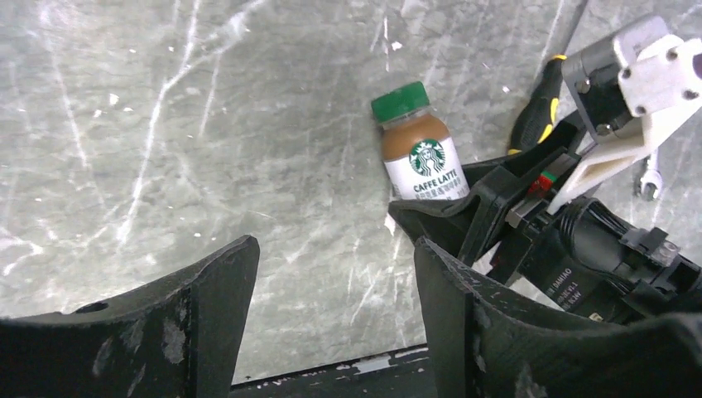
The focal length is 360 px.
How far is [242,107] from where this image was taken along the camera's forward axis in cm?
25.2

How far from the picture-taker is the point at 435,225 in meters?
0.231

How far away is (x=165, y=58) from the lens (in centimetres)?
23.4

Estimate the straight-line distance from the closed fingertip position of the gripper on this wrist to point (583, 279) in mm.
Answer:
125

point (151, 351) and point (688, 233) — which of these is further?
point (688, 233)

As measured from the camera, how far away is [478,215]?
0.174m

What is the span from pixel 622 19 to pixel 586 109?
0.312 metres

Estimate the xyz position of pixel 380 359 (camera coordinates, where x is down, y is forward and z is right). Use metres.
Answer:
(0.136, 0.306, 0.026)

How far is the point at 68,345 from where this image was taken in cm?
5.0

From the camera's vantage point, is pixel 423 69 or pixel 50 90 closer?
pixel 50 90

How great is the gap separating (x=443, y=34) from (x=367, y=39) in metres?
0.069

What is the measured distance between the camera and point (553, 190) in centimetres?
16.9

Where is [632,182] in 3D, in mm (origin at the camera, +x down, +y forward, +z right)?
(-21, 383, 306)

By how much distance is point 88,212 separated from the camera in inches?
8.99

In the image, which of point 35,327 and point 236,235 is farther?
point 236,235

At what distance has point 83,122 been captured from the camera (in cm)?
22.3

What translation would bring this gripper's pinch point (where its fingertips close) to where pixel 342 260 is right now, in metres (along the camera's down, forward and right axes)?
(0.030, 0.137, 0.000)

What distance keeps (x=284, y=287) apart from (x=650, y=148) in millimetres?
232

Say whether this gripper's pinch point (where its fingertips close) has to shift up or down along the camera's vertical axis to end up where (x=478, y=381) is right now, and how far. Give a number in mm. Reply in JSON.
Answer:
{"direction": "down", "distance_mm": 21}

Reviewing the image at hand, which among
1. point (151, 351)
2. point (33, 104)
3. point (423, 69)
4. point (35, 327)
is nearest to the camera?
point (35, 327)

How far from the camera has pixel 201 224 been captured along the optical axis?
251 mm

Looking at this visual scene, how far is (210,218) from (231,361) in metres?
0.153

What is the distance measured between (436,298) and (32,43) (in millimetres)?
269

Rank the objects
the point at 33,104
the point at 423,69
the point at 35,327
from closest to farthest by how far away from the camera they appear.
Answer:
the point at 35,327 < the point at 33,104 < the point at 423,69

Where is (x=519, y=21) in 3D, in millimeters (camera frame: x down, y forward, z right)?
(-162, 318, 152)

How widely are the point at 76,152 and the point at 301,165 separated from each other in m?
0.144

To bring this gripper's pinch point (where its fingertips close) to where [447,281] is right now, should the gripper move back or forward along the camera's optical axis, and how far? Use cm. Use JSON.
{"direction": "back", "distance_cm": 4.8}
